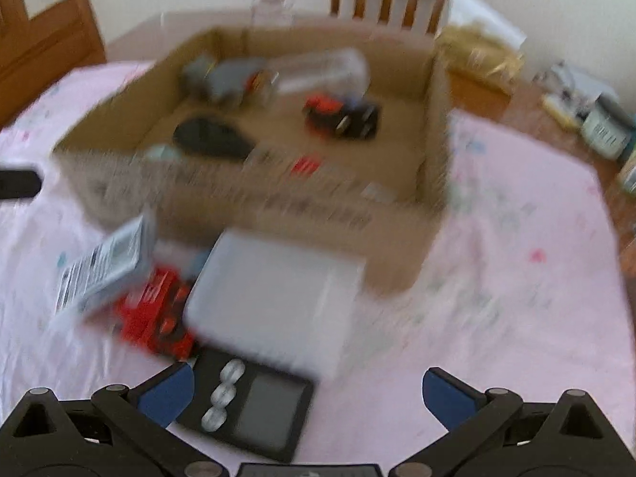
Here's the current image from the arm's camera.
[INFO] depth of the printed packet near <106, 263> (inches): 7.6
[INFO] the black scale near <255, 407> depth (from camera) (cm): 17.9
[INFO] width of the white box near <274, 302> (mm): 83
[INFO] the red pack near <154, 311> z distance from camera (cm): 18.2
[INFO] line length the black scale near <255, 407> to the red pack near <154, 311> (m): 0.075
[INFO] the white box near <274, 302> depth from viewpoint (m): 0.176
